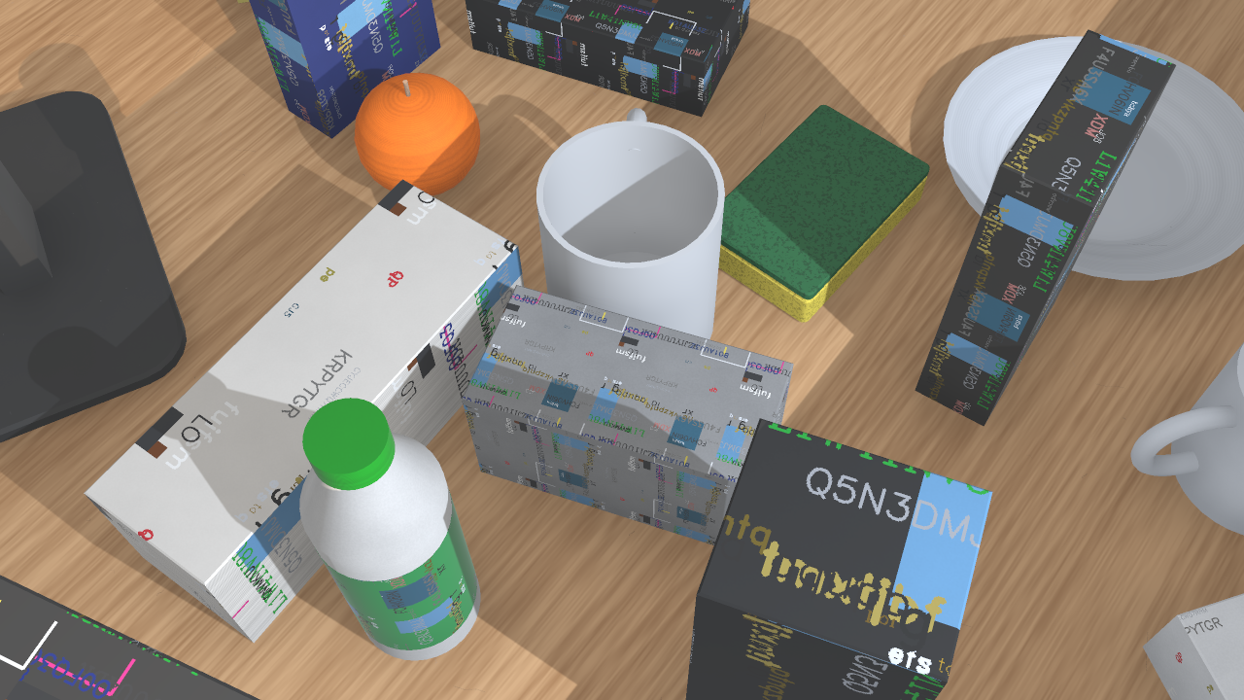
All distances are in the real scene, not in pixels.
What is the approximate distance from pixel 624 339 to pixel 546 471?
2.92 inches

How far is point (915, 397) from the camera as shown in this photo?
0.62m

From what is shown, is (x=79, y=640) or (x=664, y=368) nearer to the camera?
(x=79, y=640)

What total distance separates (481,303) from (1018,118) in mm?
343

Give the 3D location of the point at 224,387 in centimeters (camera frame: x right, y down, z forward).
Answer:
(-17.7, 1.7, 54.1)

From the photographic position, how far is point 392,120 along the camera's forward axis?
64.1 cm

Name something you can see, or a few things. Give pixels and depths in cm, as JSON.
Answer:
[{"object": "mug", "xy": [634, 218], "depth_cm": 63.8}]

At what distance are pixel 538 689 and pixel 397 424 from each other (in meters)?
0.14

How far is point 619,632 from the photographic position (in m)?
0.56

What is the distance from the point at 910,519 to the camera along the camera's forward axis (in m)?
0.37

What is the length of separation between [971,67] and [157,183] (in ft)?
1.60

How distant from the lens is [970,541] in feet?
1.20

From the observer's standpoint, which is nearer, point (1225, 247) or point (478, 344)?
point (478, 344)

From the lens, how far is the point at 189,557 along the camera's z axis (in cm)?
49.8

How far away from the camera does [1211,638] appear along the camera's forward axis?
0.51 metres

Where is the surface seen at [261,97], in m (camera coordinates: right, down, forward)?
(-0.217, -0.152, 0.733)

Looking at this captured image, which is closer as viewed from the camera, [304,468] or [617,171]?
[304,468]

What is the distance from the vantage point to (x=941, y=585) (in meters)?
0.36
